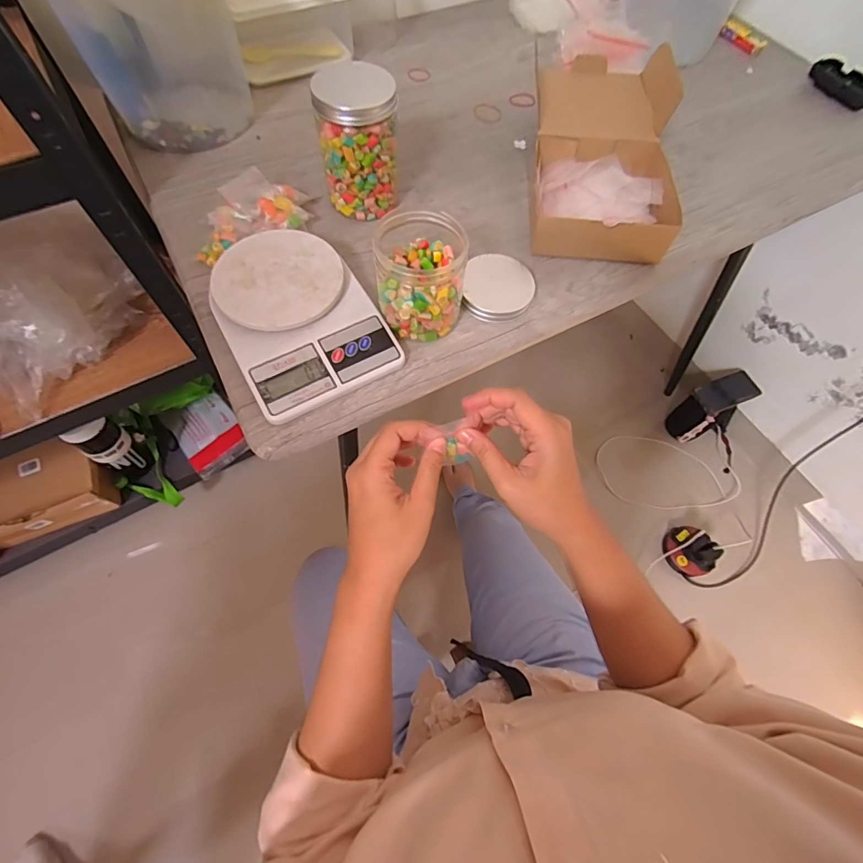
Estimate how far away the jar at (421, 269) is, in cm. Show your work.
Endpoints: (420, 211), (420, 342)
Actual span ≈ 13.5 cm
Apparent span = 342 - 211 = 131 px
Focal length ≈ 440 px
Depth = focal length × actual span / apparent span = 440 × 13.5 / 131 = 45.3 cm
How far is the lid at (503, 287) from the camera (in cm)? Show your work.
Endpoints: (462, 287), (536, 287)
Actual span ≈ 8.4 cm
Apparent span = 536 - 462 = 74 px
Depth = focal length × actual span / apparent span = 440 × 8.4 / 74 = 49.9 cm
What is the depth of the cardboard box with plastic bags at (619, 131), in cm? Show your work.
Endpoints: (597, 55), (598, 260)
Actual span ≈ 26.1 cm
Apparent span = √((598 - 597)² + (260 - 55)²) = 205 px
Depth = focal length × actual span / apparent span = 440 × 26.1 / 205 = 56.0 cm
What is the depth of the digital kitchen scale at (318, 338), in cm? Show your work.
Endpoints: (256, 233), (338, 396)
Actual span ≈ 19.1 cm
Apparent span = √((338 - 256)² + (396 - 233)²) = 182 px
Depth = focal length × actual span / apparent span = 440 × 19.1 / 182 = 46.2 cm
